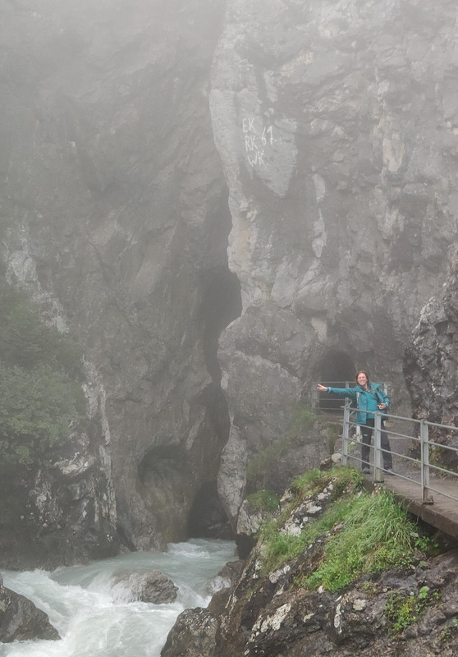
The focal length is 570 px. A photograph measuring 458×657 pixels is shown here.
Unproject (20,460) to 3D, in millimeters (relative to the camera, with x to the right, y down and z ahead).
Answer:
(-5876, 3720, 16016)

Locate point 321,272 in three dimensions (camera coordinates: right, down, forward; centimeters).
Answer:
(331, -202, 2034)

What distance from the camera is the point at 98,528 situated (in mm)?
17203

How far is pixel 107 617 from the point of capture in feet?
39.7

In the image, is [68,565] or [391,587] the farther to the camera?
[68,565]

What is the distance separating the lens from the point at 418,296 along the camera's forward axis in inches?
676

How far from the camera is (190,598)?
1334 cm

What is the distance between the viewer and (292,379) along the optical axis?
19.6 metres

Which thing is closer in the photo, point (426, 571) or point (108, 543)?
point (426, 571)

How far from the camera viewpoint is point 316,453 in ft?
56.2

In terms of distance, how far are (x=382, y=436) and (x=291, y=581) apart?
9.33 ft

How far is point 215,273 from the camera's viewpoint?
2384cm

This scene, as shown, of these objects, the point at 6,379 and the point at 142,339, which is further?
the point at 142,339

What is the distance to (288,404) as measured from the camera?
63.4ft

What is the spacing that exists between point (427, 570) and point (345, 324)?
1452cm

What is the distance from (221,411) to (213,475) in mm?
2604

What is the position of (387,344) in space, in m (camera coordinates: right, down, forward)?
(5.12, 0.52, 18.28)

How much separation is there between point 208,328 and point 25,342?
8.05m

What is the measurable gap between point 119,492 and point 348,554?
45.8 ft

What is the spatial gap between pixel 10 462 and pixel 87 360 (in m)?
4.59

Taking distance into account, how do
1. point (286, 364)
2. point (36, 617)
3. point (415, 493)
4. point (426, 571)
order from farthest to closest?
1. point (286, 364)
2. point (36, 617)
3. point (415, 493)
4. point (426, 571)

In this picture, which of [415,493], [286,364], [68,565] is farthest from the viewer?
[286,364]

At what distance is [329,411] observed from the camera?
23.2m
